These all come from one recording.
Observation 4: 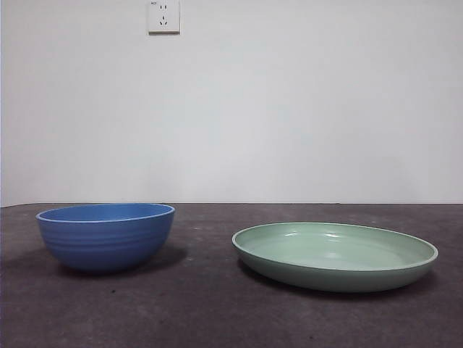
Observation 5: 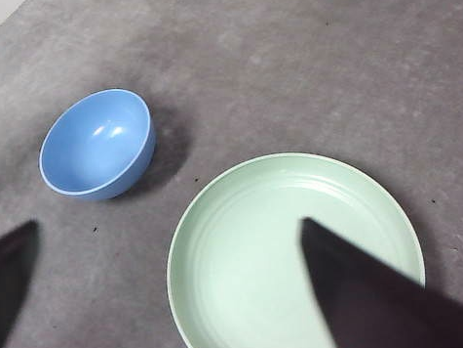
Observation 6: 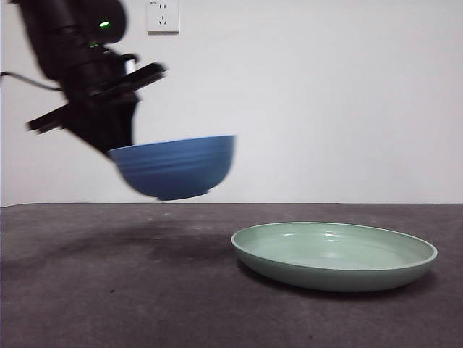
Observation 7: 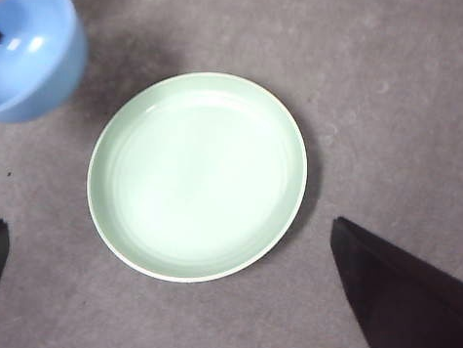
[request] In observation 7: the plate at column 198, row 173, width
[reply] 19.9 cm
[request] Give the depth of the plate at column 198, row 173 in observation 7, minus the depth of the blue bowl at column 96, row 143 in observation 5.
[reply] -11.4 cm
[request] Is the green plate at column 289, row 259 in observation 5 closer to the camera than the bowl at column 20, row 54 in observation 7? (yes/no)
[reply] yes
